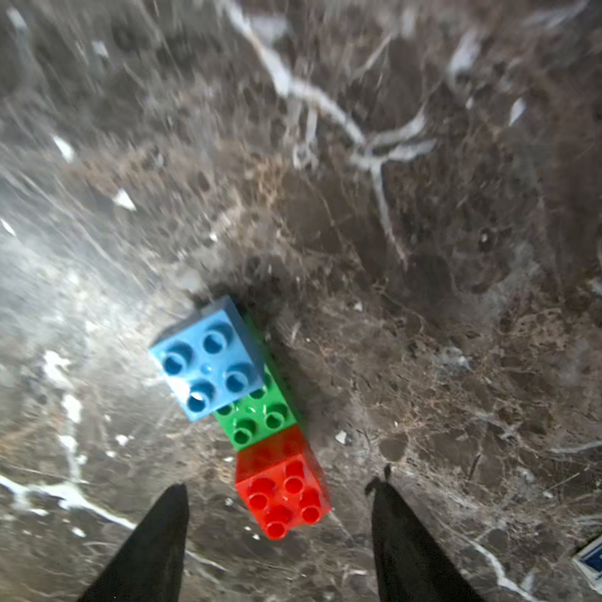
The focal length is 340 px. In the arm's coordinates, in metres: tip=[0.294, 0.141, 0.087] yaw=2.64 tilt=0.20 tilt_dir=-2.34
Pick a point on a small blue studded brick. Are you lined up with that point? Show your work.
Small blue studded brick: at (209, 358)
Where the gripper would land: (268, 399)
Error right in the picture ≈ -0.022 m
Error up in the picture ≈ 0.026 m
Picture right, in the arm's axes = (cos(yaw), sin(yaw)) = (cos(2.64), sin(2.64)) = (-0.877, 0.481)
Picture up, in the arm's axes = (-sin(yaw), cos(yaw)) = (-0.481, -0.877)
Move = error right × picture right + error up × picture up = -0.022 × (-0.877, 0.481) + 0.026 × (-0.481, -0.877) = (0.007, -0.033) m
Goal = tip + move = (0.294, 0.141) + (0.007, -0.033) = (0.301, 0.108) m
Length of the move = √(0.007² + (-0.033)²) = 0.034 m
Lined up (within 0.02 m)? 0.034 ≥ 0.02, so no
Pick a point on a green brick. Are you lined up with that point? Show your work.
Green brick: at (263, 412)
Where the gripper would land: (268, 399)
Error right in the picture ≈ -0.003 m
Error up in the picture ≈ -0.007 m
Picture right, in the arm's axes = (cos(yaw), sin(yaw)) = (cos(2.64), sin(2.64)) = (-0.877, 0.481)
Picture up, in the arm's axes = (-sin(yaw), cos(yaw)) = (-0.481, -0.877)
Move = error right × picture right + error up × picture up = -0.003 × (-0.877, 0.481) + (-0.007) × (-0.481, -0.877) = (0.006, 0.005) m
Goal = tip + move = (0.294, 0.141) + (0.006, 0.005) = (0.300, 0.146) m
Length of the move = √(0.006² + 0.005²) = 0.008 m
Lined up (within 0.02 m)? 0.008 < 0.02, so yes
